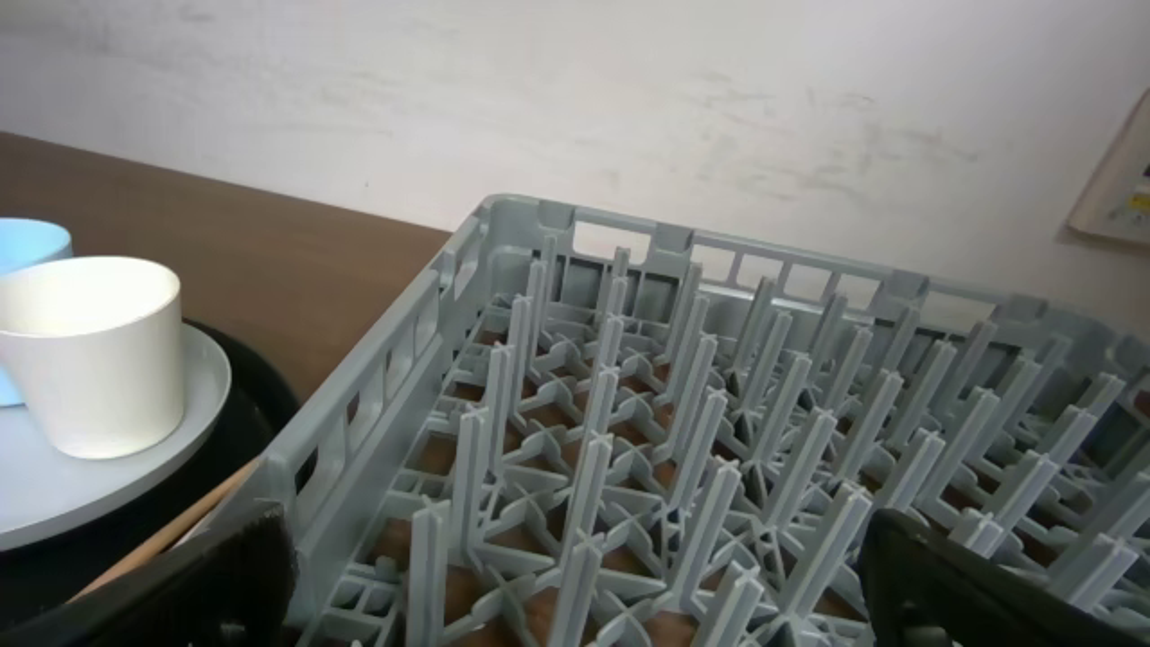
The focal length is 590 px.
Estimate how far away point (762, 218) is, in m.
0.572
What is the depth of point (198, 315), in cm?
43.4
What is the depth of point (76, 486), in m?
0.279
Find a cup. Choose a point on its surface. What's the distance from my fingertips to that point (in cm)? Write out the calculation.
Where the fingertips would meet: at (568, 536), depth ≈ 9.5 cm
Cup: at (90, 308), depth ≈ 30.2 cm
Forward = object depth − fingertip depth = 30.2 − 9.5 = 20.7 cm
Right of the fingertips ≈ -25.1 cm
Down from the fingertips ≈ -4.2 cm
Distance = √(forward² + right² + down²) = √(20.7² + (-25.1)² + (-4.2)²) = 32.8 cm
